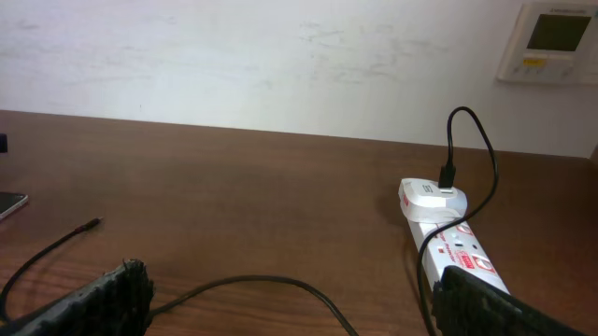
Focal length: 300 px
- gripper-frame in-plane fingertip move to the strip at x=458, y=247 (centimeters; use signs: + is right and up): (+17.1, -14.0)
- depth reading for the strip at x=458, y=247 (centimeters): 32.0
